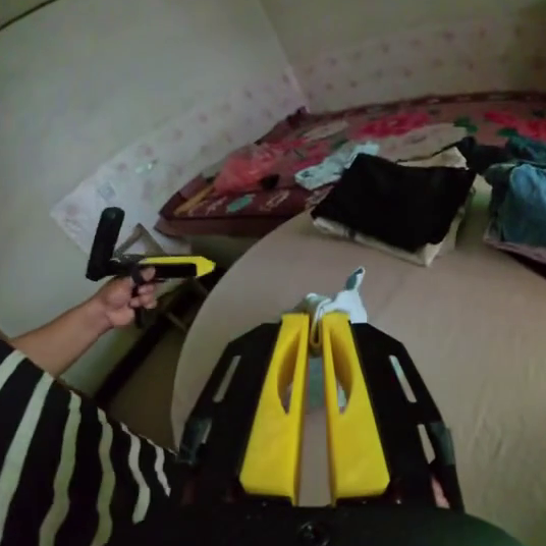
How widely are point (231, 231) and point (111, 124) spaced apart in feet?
4.020

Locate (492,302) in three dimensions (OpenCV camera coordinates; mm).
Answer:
(357, 36, 379)

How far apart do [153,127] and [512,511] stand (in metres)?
2.427

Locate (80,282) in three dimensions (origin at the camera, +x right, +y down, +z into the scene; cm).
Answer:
(-126.0, 2.0, 168.0)

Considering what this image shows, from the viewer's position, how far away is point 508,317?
0.345 meters

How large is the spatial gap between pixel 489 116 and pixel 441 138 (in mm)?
430

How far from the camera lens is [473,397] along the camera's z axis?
293mm

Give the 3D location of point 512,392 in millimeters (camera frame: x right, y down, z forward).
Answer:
(314, 148, 267)

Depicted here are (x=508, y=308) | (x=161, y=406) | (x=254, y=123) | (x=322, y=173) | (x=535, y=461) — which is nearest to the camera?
(x=535, y=461)

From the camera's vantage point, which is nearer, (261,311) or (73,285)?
(261,311)

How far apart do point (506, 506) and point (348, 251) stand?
0.572m

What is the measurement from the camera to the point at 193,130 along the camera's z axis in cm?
205.0

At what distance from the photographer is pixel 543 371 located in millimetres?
260

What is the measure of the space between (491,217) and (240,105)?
2.318 meters

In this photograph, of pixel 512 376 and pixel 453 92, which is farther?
pixel 453 92

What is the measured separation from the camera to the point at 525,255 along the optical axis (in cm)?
38.7

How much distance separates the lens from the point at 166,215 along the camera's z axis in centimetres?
199.2

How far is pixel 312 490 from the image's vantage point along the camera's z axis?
308 millimetres

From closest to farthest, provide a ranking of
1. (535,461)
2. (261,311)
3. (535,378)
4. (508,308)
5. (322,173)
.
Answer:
(535,461) < (535,378) < (508,308) < (261,311) < (322,173)

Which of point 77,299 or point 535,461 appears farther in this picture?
point 77,299

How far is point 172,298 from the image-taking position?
5.673ft

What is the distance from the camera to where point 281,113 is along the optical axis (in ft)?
8.135

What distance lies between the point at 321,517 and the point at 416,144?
4.640 ft
